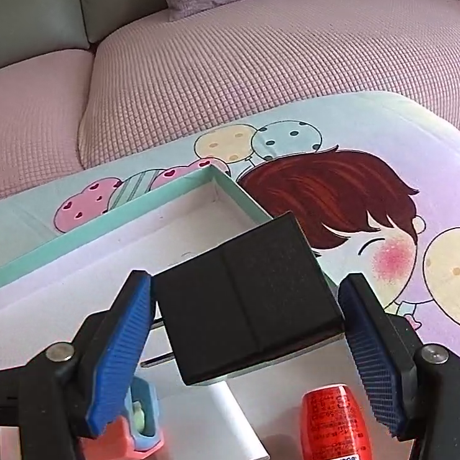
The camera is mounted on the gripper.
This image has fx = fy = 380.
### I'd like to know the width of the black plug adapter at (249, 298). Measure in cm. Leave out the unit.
4.8

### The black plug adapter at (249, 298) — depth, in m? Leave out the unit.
0.104

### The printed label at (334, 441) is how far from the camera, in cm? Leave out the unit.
12.2

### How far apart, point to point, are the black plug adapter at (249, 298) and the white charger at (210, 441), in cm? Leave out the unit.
7.2

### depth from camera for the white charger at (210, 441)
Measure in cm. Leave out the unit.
12.2

